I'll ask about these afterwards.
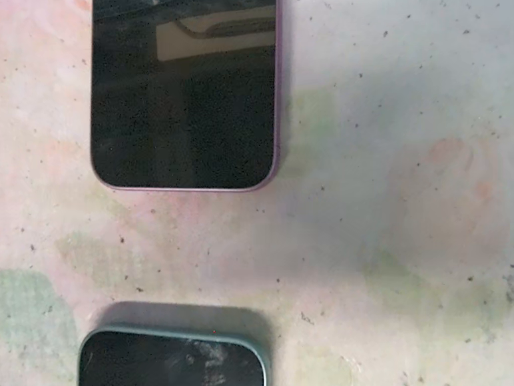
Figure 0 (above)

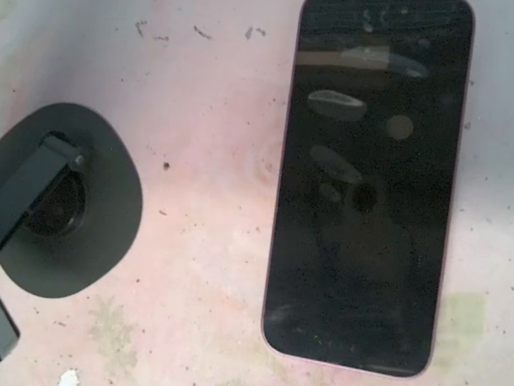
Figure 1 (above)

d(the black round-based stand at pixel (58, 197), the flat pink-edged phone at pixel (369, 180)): 14.2 centimetres
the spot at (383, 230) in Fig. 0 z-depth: 15.8 centimetres
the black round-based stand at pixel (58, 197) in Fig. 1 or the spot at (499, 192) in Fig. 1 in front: the spot at (499, 192) in Fig. 1
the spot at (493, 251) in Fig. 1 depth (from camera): 17.9 centimetres
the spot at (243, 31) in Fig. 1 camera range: 20.5 centimetres
